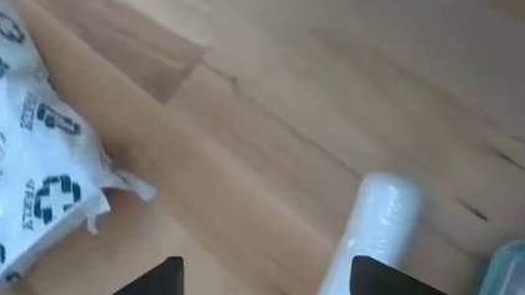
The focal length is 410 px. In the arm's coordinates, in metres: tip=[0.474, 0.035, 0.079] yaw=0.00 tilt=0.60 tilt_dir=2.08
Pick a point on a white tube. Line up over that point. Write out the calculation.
White tube: at (381, 218)
Where the gripper would land: (310, 269)
Offset right in the image ≈ 0.031 m
Offset up in the image ≈ 0.021 m
Image right, in the arm's axes = (cos(yaw), sin(yaw)) = (cos(0.00), sin(0.00)) = (1.000, 0.000)
Image up, in the arm's axes = (-sin(yaw), cos(yaw)) = (0.000, 1.000)
Move = offset right × image right + offset up × image up = 0.031 × (1.000, 0.000) + 0.021 × (0.000, 1.000) = (0.031, 0.021) m
Target = tip + move = (0.474, 0.035) + (0.031, 0.021) = (0.505, 0.056) m
Distance to move = √(0.031² + 0.021²) = 0.037 m
Lined up to begin with (within 0.02 m)? 0.037 ≥ 0.02, so no
